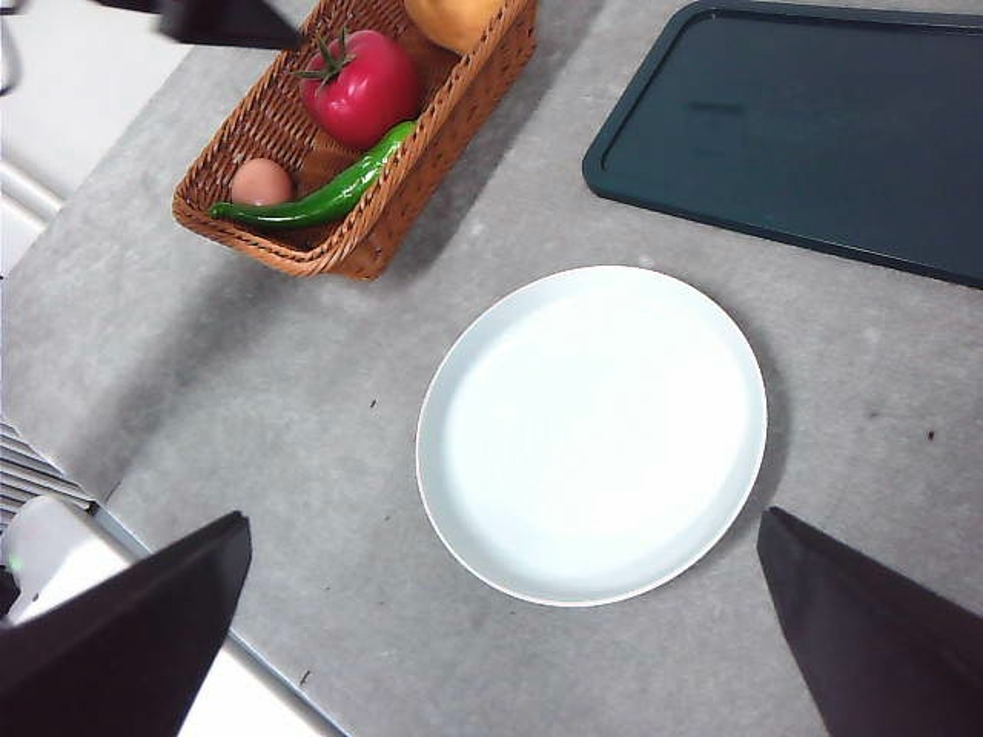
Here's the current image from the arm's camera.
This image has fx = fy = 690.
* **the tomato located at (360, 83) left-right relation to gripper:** Left
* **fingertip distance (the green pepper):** 16.2 inches
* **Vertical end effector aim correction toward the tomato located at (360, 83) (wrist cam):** Up
